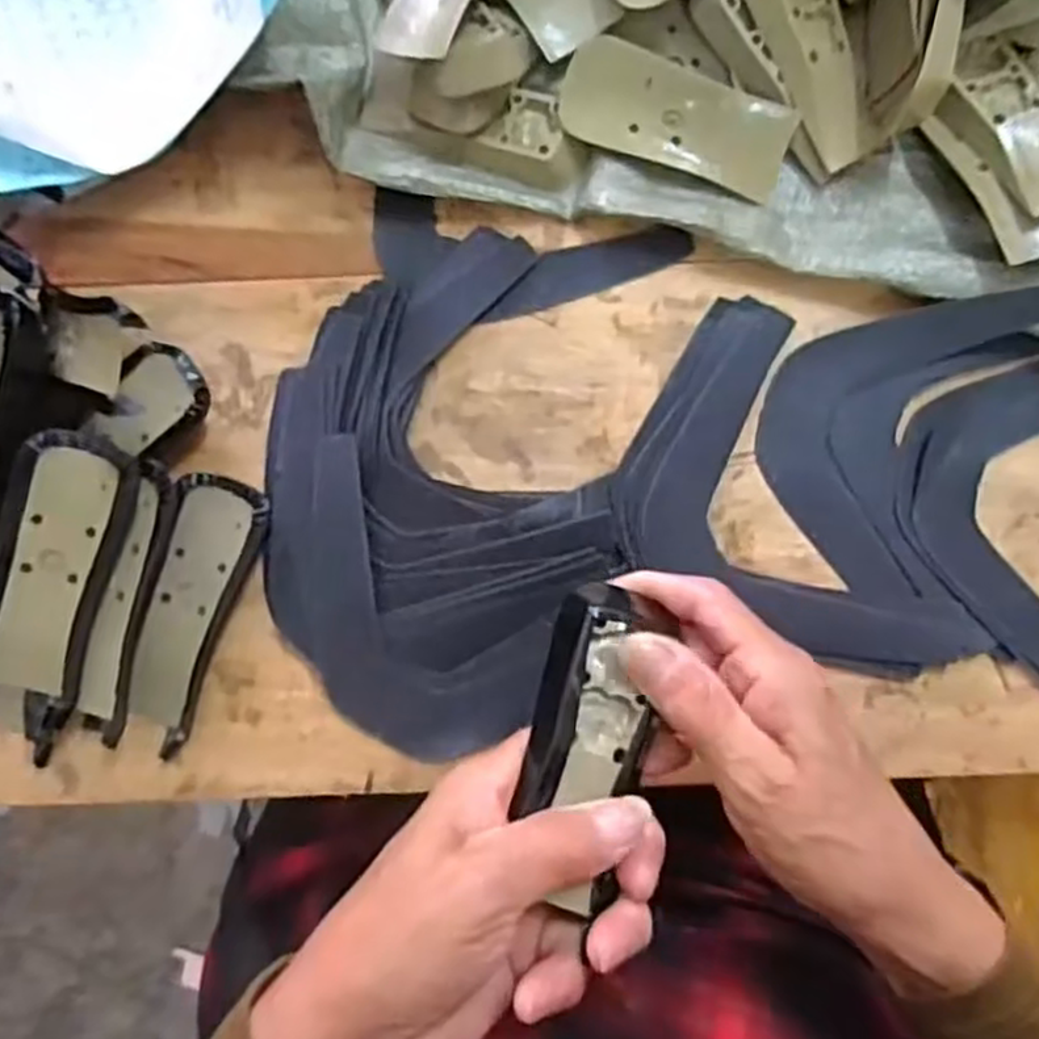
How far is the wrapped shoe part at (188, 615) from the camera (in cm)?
38.6
